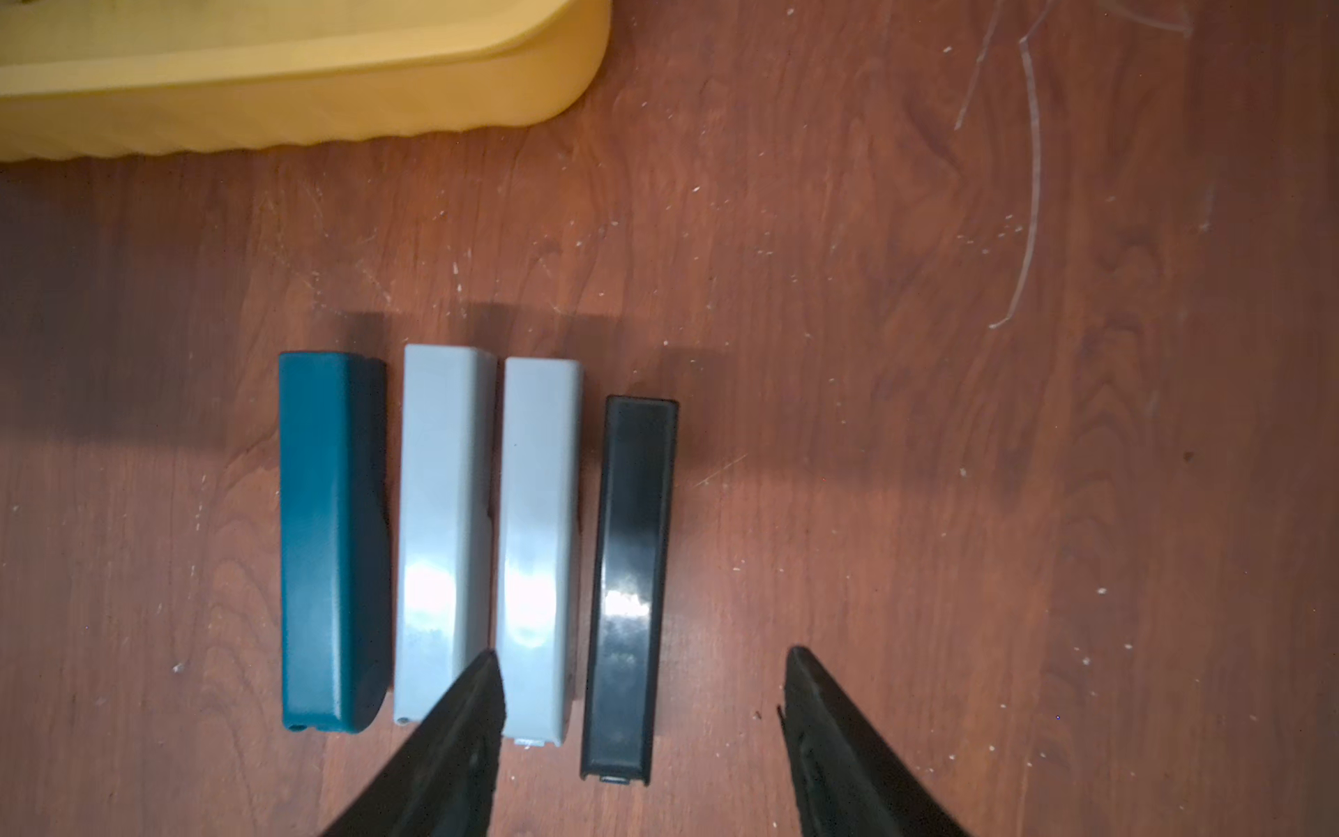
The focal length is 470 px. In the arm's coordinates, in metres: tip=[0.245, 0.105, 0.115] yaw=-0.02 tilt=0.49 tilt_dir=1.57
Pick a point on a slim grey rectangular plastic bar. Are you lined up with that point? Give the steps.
Slim grey rectangular plastic bar: at (541, 385)
Spot straight below the gripper: (657, 572)
Offset right in the image ~ -0.041 m
Offset up in the image ~ 0.061 m
Image right, in the arm's axes = (cos(yaw), sin(yaw)) = (cos(-0.02), sin(-0.02)) = (1.000, -0.020)
Image up, in the arm's axes = (-sin(yaw), cos(yaw)) = (0.020, 1.000)
Move = offset right * image right + offset up * image up = -0.041 * (1.000, -0.020) + 0.061 * (0.020, 1.000) = (-0.040, 0.062) m
New position = tip + move = (0.245, 0.105) + (-0.040, 0.062) = (0.205, 0.167) m
Distance to move = sqrt((-0.040)**2 + 0.062**2) = 0.074 m
Lined up (within 0.02 m)? 0.074 >= 0.02, so no
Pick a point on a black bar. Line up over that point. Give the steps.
Black bar: at (639, 423)
Spot straight below the gripper: (657, 572)
Offset right in the image ~ -0.007 m
Offset up in the image ~ 0.049 m
Image right, in the arm's axes = (cos(yaw), sin(yaw)) = (cos(-0.02), sin(-0.02)) = (1.000, -0.020)
Image up, in the arm's axes = (-sin(yaw), cos(yaw)) = (0.020, 1.000)
Move = offset right * image right + offset up * image up = -0.007 * (1.000, -0.020) + 0.049 * (0.020, 1.000) = (-0.006, 0.049) m
New position = tip + move = (0.245, 0.105) + (-0.006, 0.049) = (0.239, 0.154) m
Distance to move = sqrt((-0.006)**2 + 0.049**2) = 0.049 m
Already lined up (within 0.02 m)? 0.049 >= 0.02, so no
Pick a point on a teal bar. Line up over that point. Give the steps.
Teal bar: at (332, 388)
Spot straight below the gripper: (657, 572)
Offset right in the image ~ -0.122 m
Offset up in the image ~ 0.061 m
Image right, in the arm's axes = (cos(yaw), sin(yaw)) = (cos(-0.02), sin(-0.02)) = (1.000, -0.020)
Image up, in the arm's axes = (-sin(yaw), cos(yaw)) = (0.020, 1.000)
Move = offset right * image right + offset up * image up = -0.122 * (1.000, -0.020) + 0.061 * (0.020, 1.000) = (-0.121, 0.063) m
New position = tip + move = (0.245, 0.105) + (-0.121, 0.063) = (0.124, 0.168) m
Distance to move = sqrt((-0.121)**2 + 0.063**2) = 0.136 m
Already lined up (within 0.02 m)? 0.136 >= 0.02, so no
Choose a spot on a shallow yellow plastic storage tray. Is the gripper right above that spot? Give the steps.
Shallow yellow plastic storage tray: at (123, 77)
Spot straight below the gripper: (657, 572)
Offset right in the image ~ -0.156 m
Offset up in the image ~ 0.142 m
Image right, in the arm's axes = (cos(yaw), sin(yaw)) = (cos(-0.02), sin(-0.02)) = (1.000, -0.020)
Image up, in the arm's axes = (-sin(yaw), cos(yaw)) = (0.020, 1.000)
Move = offset right * image right + offset up * image up = -0.156 * (1.000, -0.020) + 0.142 * (0.020, 1.000) = (-0.153, 0.145) m
New position = tip + move = (0.245, 0.105) + (-0.153, 0.145) = (0.092, 0.250) m
Distance to move = sqrt((-0.153)**2 + 0.145**2) = 0.211 m
Lined up (within 0.02 m)? 0.211 >= 0.02, so no
